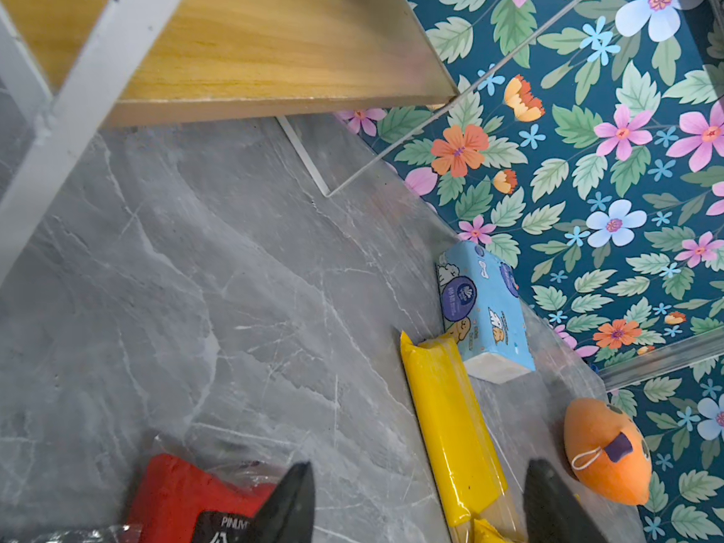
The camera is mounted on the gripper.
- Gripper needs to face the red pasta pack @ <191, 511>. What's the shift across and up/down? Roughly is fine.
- Left 11 cm, down 10 cm.
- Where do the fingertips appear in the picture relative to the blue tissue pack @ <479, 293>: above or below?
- Below.
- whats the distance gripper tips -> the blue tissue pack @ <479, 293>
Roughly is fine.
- 37 cm.
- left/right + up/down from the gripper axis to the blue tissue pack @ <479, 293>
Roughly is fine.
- Right 7 cm, down 16 cm.
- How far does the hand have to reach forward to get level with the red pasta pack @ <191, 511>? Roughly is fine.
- 6 cm.
